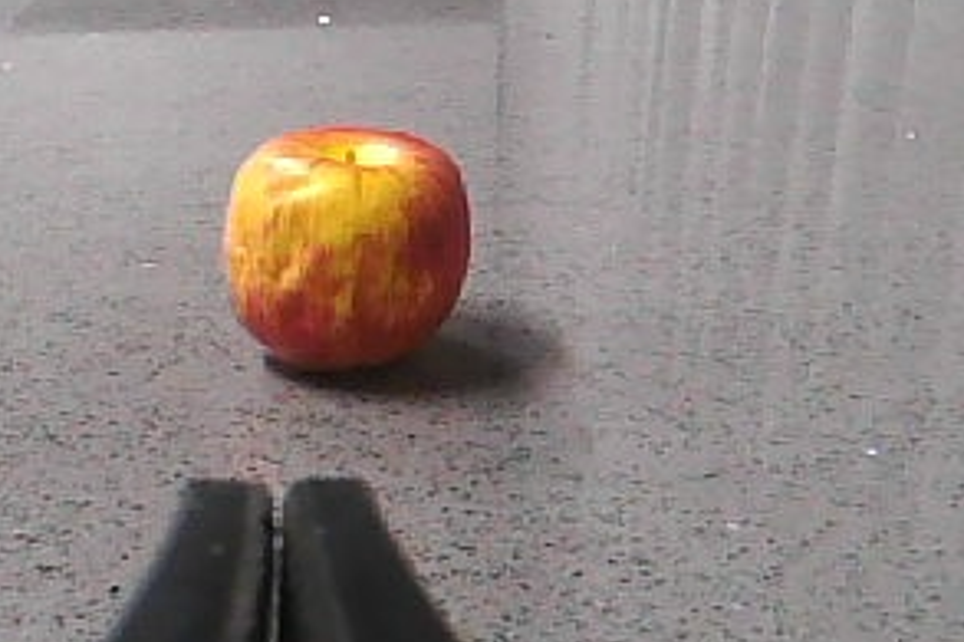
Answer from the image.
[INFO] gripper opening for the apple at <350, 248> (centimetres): 6.9
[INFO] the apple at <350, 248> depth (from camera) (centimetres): 43.7
